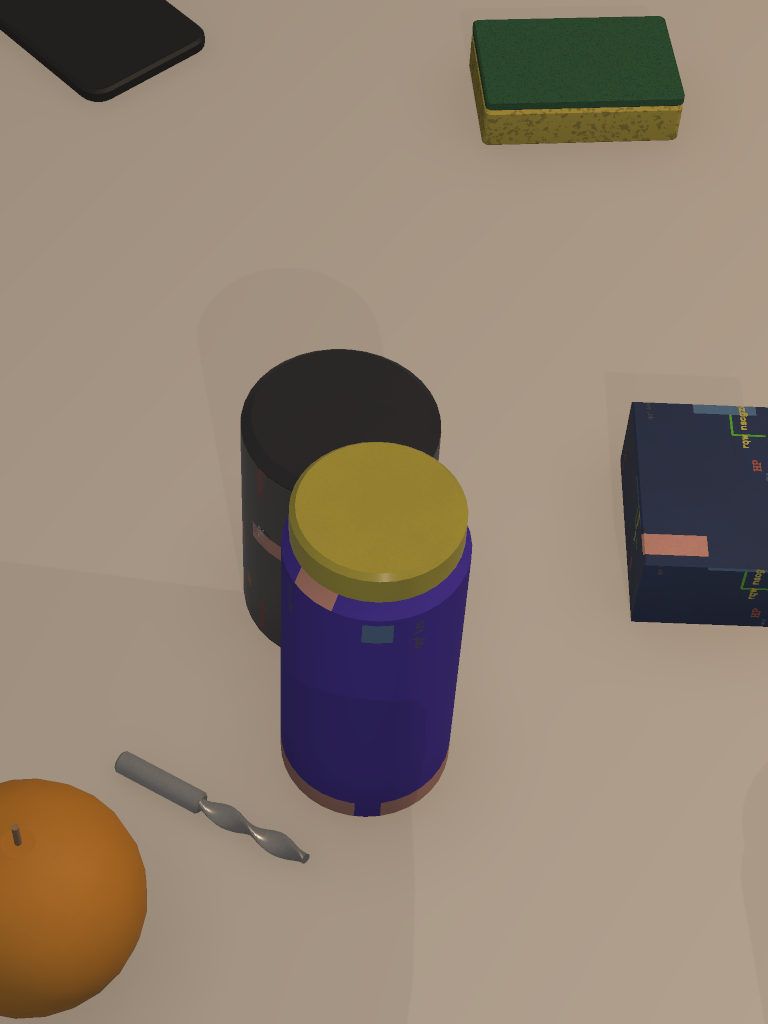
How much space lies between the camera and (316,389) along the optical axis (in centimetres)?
77.6

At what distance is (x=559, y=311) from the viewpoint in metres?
0.960

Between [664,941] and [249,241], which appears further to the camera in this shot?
[249,241]

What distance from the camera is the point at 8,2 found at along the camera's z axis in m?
1.070

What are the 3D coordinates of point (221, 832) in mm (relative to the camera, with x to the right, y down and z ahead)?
(-61, 120, 783)

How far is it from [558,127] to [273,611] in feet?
1.084

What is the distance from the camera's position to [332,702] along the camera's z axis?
2.389ft

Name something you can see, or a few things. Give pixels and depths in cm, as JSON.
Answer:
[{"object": "sponge", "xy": [575, 80], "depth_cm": 101.7}]

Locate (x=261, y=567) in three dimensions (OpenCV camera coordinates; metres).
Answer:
(-0.047, 0.021, 0.803)

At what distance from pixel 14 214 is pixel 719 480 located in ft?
1.186

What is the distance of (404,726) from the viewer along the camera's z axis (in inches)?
29.11

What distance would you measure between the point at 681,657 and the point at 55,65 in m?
0.446

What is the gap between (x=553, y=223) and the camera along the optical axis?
0.996 metres

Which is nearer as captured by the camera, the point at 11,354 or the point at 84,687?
the point at 84,687

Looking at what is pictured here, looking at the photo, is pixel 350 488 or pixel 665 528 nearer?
pixel 350 488

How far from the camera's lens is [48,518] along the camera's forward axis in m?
0.873

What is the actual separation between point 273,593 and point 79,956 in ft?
0.570

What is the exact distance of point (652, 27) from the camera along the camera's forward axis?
1.045 metres
